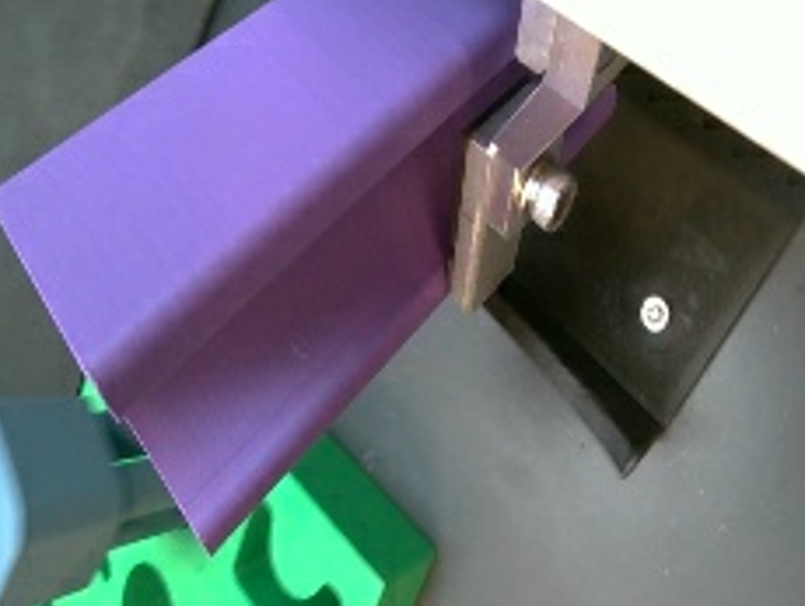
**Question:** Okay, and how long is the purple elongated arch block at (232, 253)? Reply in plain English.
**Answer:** Approximately 9.7 centimeters.

